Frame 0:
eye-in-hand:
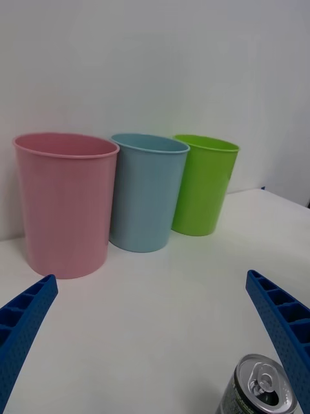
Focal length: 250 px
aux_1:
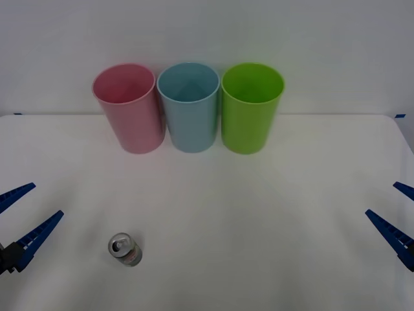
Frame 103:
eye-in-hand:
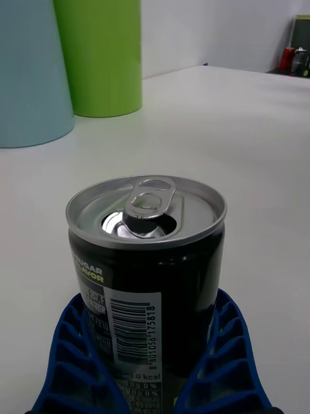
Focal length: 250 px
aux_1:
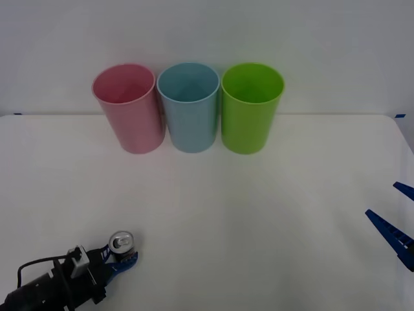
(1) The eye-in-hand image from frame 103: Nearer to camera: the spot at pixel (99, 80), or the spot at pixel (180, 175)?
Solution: spot at pixel (180, 175)
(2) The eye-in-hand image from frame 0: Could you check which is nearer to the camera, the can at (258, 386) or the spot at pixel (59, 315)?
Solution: can at (258, 386)
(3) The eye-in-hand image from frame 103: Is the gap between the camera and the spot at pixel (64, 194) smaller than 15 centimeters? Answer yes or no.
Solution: no
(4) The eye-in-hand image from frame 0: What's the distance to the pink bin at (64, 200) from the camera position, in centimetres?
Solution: 38.3
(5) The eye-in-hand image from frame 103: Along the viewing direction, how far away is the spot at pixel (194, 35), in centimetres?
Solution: 79.1
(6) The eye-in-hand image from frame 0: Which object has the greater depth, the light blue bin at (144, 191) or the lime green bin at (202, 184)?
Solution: lime green bin
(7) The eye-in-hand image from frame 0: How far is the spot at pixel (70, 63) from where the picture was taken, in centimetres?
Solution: 45.9
